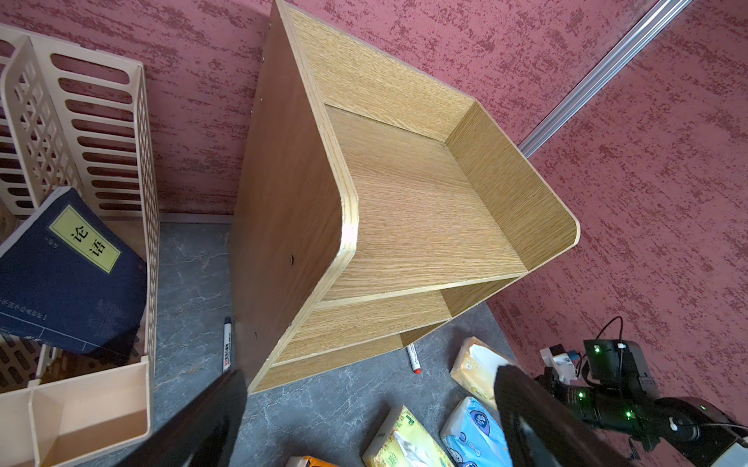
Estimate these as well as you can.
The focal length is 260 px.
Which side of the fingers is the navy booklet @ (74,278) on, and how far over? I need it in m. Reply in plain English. It's 0.330 metres left.
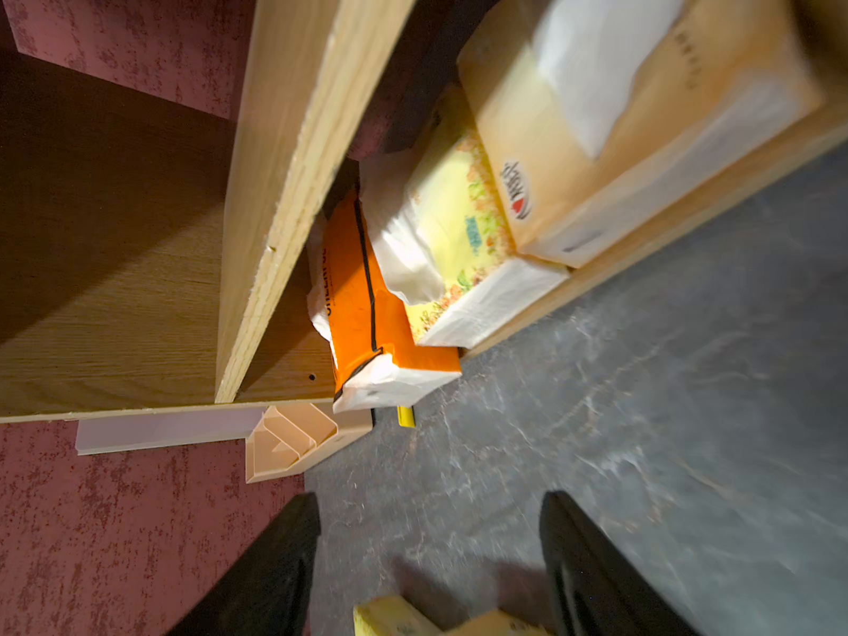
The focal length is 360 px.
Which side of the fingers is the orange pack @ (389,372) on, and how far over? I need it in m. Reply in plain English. It's 0.024 metres left.
